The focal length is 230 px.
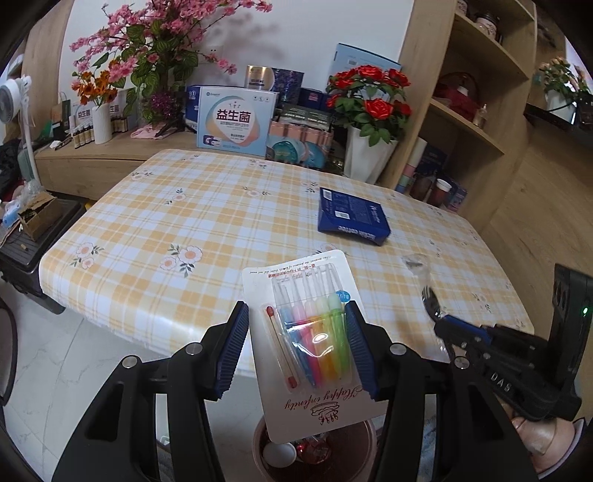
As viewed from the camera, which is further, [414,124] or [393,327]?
[414,124]

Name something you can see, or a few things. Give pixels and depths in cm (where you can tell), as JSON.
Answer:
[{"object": "brown bin", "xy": [259, 438], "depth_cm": 31.7}, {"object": "spork", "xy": [432, 296]}, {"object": "table", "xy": [222, 222], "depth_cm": 40.6}]

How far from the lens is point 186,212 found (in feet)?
1.33

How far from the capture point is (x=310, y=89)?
768 millimetres

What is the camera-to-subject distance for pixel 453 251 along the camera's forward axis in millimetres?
525

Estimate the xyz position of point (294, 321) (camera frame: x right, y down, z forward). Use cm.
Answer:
(0.0, 4.4, 12.8)

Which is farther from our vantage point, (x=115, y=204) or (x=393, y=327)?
(x=115, y=204)

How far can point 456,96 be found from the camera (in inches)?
23.62

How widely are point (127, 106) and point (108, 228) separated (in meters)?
0.83

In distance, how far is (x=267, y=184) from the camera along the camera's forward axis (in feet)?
1.80

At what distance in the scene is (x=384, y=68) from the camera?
653mm

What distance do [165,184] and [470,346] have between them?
612 mm

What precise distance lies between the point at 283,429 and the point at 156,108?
112.8cm

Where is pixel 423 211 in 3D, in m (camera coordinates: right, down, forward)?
(0.423, -0.114, 0.663)

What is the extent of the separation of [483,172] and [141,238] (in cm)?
114.4

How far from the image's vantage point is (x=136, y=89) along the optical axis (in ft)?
2.17

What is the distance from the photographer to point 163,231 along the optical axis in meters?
0.35

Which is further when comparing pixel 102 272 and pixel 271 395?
pixel 102 272
